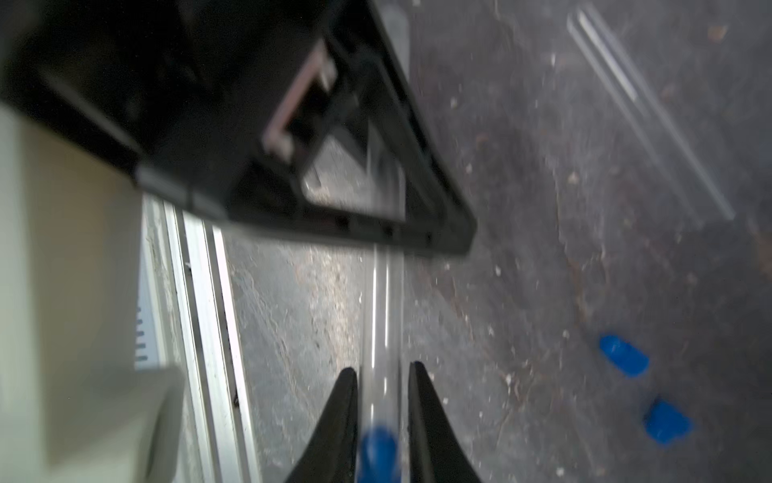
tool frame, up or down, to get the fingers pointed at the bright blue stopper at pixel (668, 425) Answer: down
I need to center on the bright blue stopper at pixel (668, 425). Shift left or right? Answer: right
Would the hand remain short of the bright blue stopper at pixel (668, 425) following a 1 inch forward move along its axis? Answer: yes
